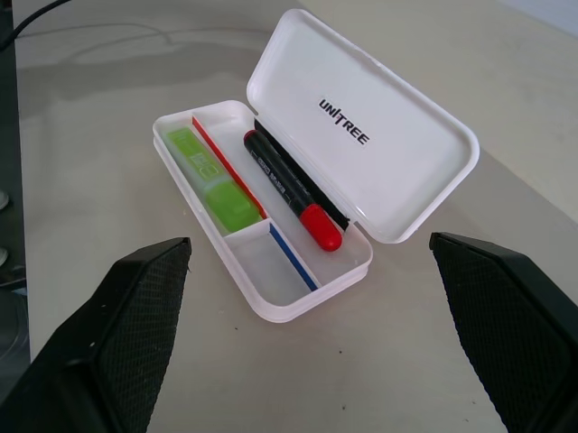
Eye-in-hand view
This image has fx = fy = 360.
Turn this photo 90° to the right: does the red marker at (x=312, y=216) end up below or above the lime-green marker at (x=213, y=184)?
Below.
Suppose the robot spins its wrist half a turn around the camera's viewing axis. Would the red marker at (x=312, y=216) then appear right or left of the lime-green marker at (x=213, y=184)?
Left.
